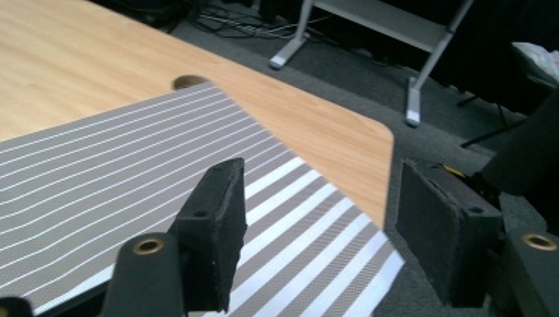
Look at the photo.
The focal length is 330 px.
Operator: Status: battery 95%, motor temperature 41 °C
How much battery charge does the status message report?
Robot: The status message reports a battery charge of 95%.
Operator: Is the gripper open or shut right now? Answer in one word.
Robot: Open
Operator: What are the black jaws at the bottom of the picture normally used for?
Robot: They are normally used for gripping and holding objects.
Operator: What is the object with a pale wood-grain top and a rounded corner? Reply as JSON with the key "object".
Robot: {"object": "table"}
Operator: Guess how far the mat at (88, 182) is from the lens.
Robot: It's 10.8 in away.
